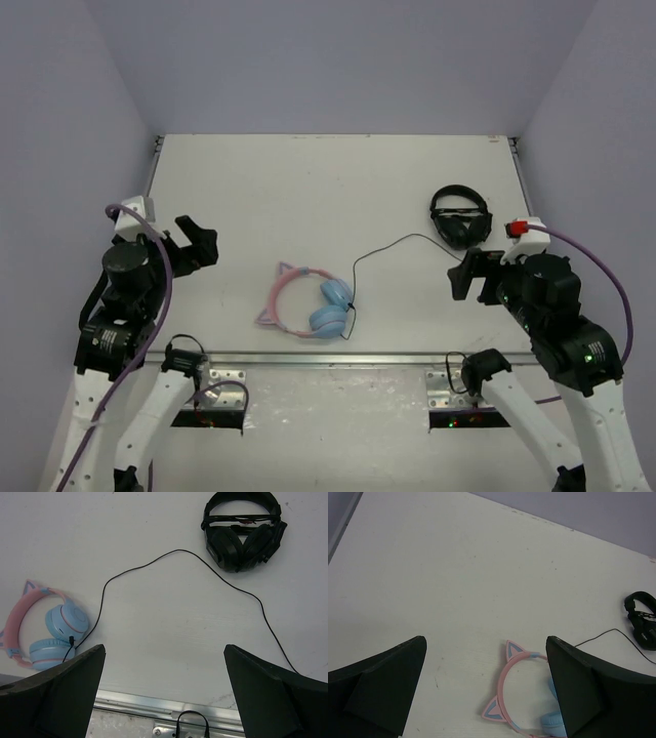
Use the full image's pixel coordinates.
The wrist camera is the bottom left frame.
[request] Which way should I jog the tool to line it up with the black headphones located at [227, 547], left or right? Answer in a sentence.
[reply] Aligning the TCP with the black headphones located at [227, 547] requires a shift to the right.
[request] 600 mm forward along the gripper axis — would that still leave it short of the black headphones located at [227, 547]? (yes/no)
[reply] no
